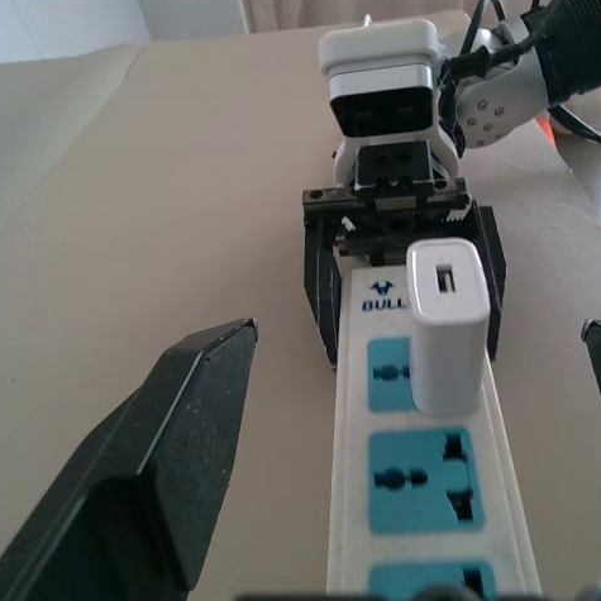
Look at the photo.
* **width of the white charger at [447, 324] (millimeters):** 20
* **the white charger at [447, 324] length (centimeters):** 5
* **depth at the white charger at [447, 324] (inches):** 5
